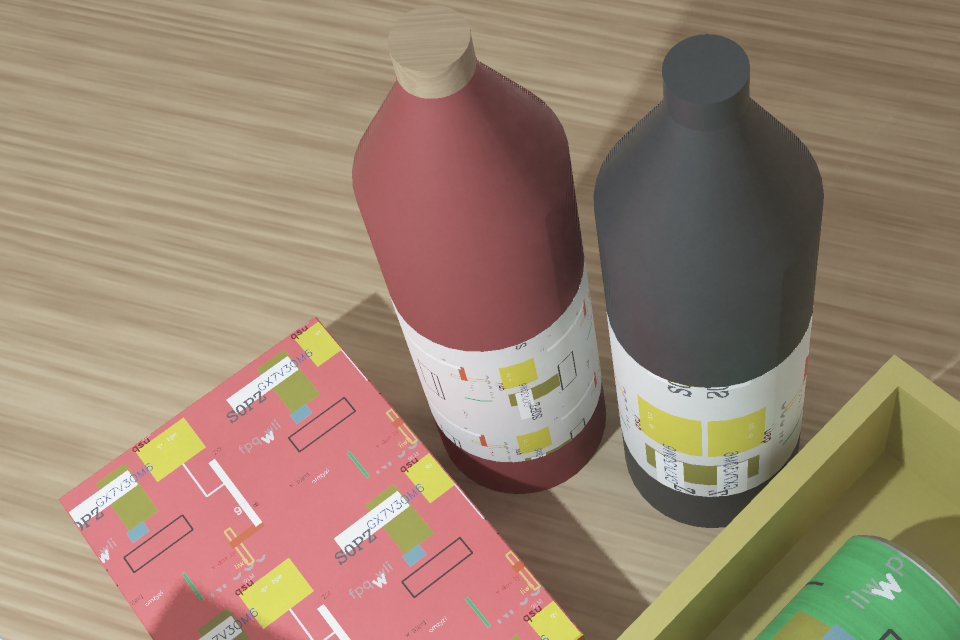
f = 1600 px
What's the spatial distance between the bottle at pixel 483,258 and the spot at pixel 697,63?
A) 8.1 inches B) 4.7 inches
B)
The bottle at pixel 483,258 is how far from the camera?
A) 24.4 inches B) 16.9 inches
A)
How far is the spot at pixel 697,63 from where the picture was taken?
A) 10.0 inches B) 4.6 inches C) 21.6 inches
C)
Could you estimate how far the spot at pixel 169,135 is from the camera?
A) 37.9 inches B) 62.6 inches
A)
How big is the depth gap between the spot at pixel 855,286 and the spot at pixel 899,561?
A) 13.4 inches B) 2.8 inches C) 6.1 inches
C)
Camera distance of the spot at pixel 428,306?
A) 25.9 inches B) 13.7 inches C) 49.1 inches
A)
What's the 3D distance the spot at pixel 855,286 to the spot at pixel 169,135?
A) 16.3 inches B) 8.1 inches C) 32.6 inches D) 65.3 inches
A)
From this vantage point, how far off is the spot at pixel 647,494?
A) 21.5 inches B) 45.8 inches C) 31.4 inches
C)
